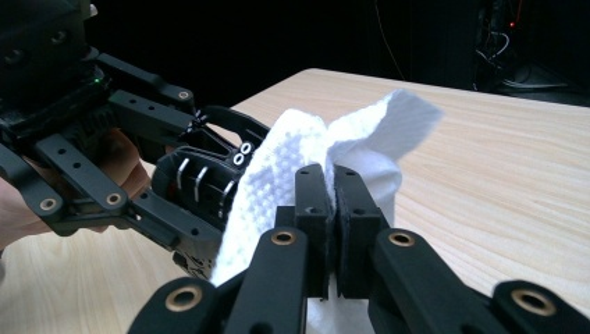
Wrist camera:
Q1. What's the distance from my viewpoint to the toy car located at (x=202, y=188)? [cm] A rough figure will do. Reply in plain English.
A1. About 13 centimetres.

Q2. What depth would a depth sensor at the camera report for point (x=372, y=176)? [cm] A rough figure will do. Reply in plain English.
A2. It's about 11 centimetres away.

Q3. Could you estimate how far point (x=127, y=205) is from the camera? [cm] A rough figure will do. Reply in plain English.
A3. Approximately 12 centimetres.

Q4. From the viewpoint of this shot, is point (x=362, y=248) under 13 centimetres away?
A4. Yes.

Q5. Which is more close to camera, point (x=573, y=152) or point (x=130, y=131)? Reply in plain English.
A5. Point (x=130, y=131) is nearer.

Q6. Tell me how far into the scene point (x=436, y=155) sits, measured from the camera. [cm] A rough figure will do. Reply in plain English.
A6. About 33 centimetres.

Q7. Let me know the depth of point (x=228, y=188). [cm] A rough figure will do. Reply in plain English.
A7. The depth is 13 centimetres.

